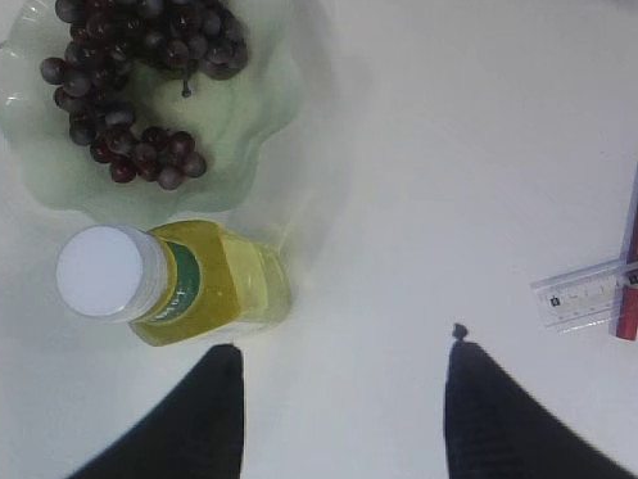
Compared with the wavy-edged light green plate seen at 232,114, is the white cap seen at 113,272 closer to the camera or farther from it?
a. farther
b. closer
b. closer
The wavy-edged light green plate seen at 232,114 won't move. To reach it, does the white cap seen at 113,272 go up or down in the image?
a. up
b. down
a. up
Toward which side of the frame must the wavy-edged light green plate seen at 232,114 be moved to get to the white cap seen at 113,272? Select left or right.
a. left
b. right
a. left
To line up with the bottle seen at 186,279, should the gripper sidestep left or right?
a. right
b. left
b. left
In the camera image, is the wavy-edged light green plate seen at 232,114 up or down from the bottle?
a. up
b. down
a. up
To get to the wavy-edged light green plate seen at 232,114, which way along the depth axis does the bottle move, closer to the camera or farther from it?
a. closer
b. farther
b. farther
